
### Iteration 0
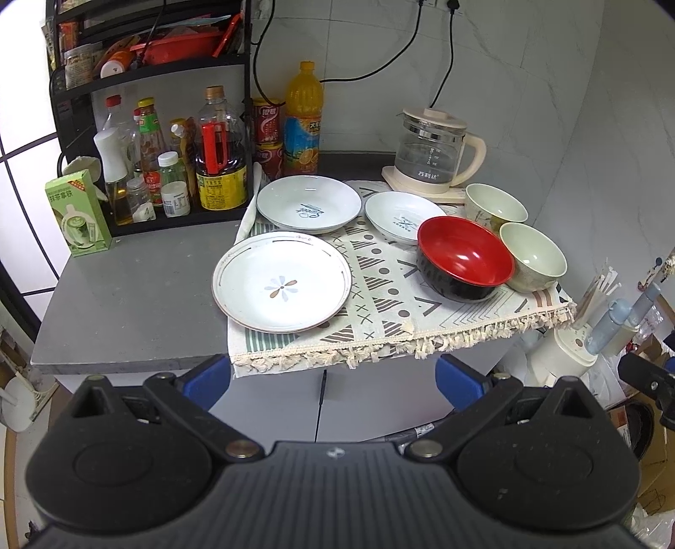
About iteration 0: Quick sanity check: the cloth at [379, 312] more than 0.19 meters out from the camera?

yes


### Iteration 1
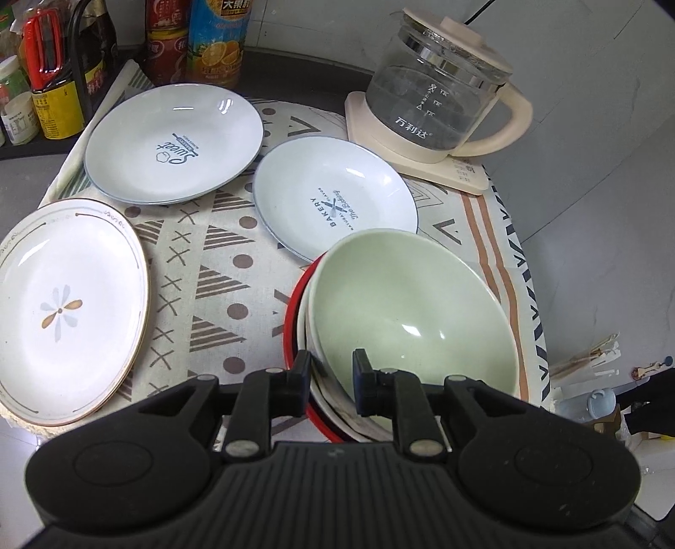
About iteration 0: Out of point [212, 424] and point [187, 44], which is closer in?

point [212, 424]

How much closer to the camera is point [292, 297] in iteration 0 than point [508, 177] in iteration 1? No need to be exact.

0.23 meters

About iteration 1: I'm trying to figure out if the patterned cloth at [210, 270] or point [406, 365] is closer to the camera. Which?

point [406, 365]

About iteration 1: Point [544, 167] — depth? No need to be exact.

about 0.64 meters

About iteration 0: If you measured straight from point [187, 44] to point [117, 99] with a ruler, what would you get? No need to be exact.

about 0.22 meters

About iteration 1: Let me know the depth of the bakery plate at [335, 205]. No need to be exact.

about 0.33 meters

